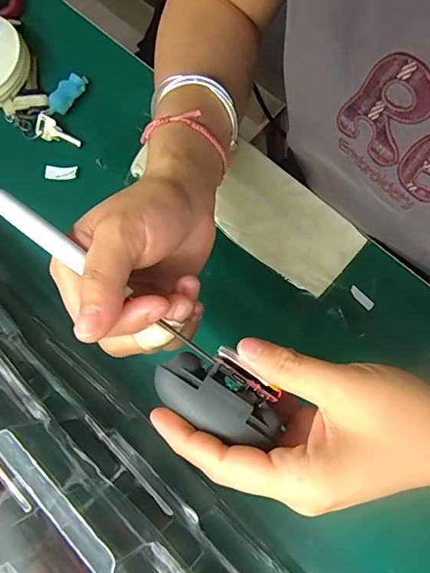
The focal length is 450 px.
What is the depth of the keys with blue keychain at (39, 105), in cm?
37.7
